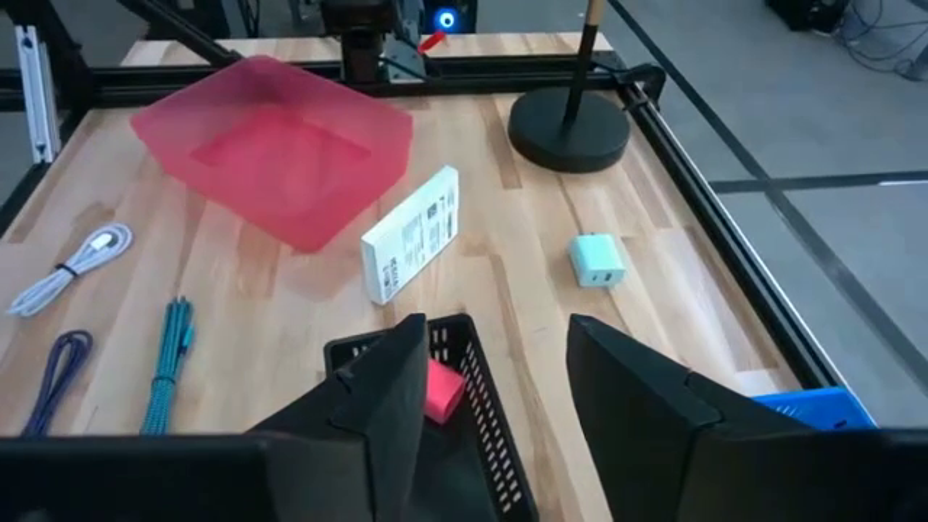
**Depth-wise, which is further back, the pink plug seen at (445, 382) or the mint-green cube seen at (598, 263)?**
The mint-green cube

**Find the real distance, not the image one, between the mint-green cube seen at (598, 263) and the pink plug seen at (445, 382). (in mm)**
192 mm

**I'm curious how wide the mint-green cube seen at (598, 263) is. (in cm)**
4.6 cm

